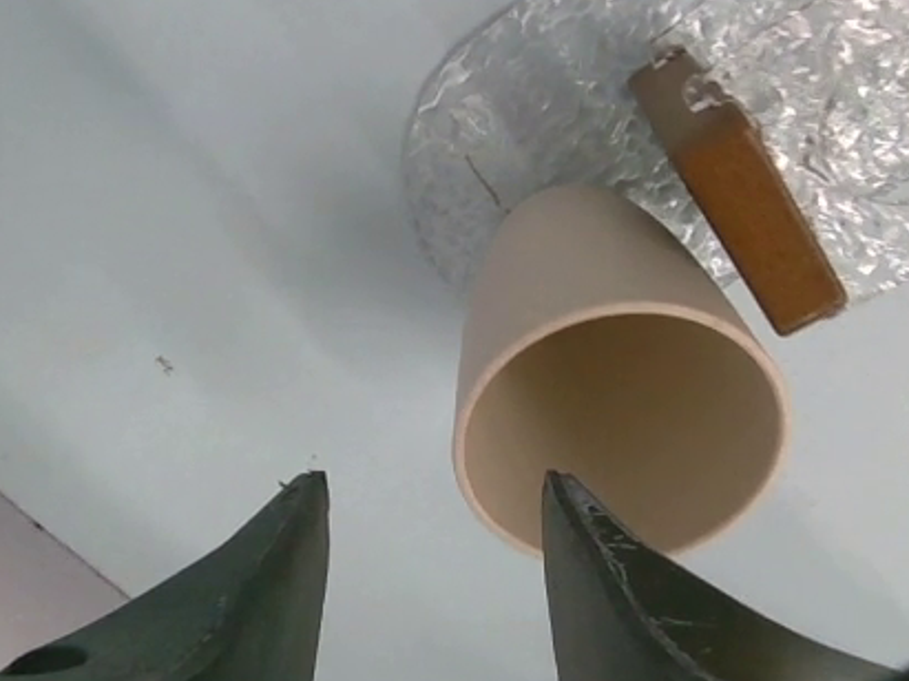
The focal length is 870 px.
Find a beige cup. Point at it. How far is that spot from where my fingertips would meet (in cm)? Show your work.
Where the fingertips would meet: pixel (434, 465), depth: about 14.9 cm
Beige cup: pixel (611, 372), depth: about 26.8 cm
Ahead = object depth - fingertip depth = 26.8 - 14.9 = 11.9 cm
Right of the fingertips: about 5.3 cm
Down from the fingertips: about -1.5 cm
Straight-line distance = sqrt(ahead^2 + right^2 + down^2) = sqrt(11.9^2 + 5.3^2 + (-1.5)^2) = 13.1 cm
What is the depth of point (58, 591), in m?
0.39
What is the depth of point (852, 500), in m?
0.35
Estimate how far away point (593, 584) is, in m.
0.10
